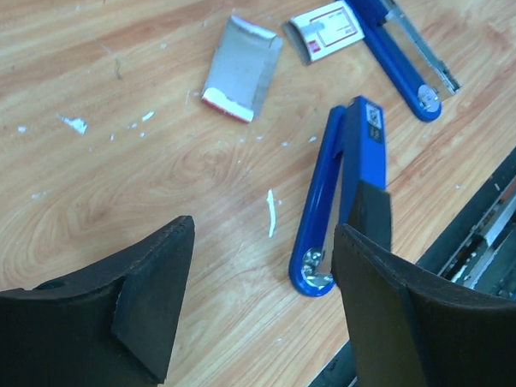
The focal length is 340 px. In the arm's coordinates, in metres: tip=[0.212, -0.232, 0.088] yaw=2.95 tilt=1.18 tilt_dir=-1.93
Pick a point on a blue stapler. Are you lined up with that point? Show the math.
Blue stapler: pixel (351, 160)
Spot straight below the gripper: (217, 244)
Error right in the image ≈ 0.079 m
Error up in the image ≈ 0.058 m
Image right, in the arm's axes = (cos(yaw), sin(yaw)) = (cos(2.95), sin(2.95)) = (-0.982, 0.190)
Image up, in the arm's axes = (-sin(yaw), cos(yaw)) = (-0.190, -0.982)
Move = error right × image right + error up × image up = 0.079 × (-0.982, 0.190) + 0.058 × (-0.190, -0.982) = (-0.089, -0.042) m
New position = tip + move = (0.212, -0.232) + (-0.089, -0.042) = (0.123, -0.274) m
Length of the move = √((-0.089)² + (-0.042)²) = 0.098 m
Lined up (within 0.02 m)? 0.098 ≥ 0.02, so no
